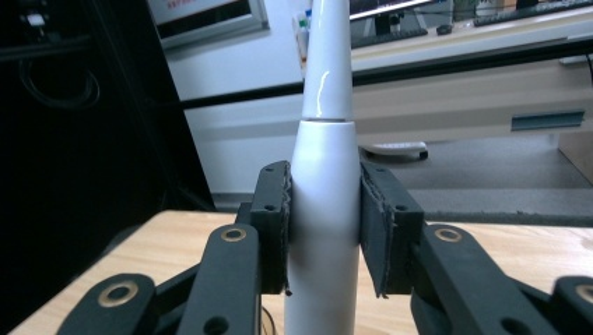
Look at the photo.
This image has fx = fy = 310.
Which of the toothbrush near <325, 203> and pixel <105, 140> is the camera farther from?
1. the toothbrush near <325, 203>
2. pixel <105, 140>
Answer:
2
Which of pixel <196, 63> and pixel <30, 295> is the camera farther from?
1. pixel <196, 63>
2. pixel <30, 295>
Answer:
1
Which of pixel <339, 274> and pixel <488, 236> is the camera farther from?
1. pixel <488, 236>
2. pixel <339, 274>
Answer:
1
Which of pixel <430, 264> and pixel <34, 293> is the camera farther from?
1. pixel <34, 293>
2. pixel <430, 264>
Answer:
1
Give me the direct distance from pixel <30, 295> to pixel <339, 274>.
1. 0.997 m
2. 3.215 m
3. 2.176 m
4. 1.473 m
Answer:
4
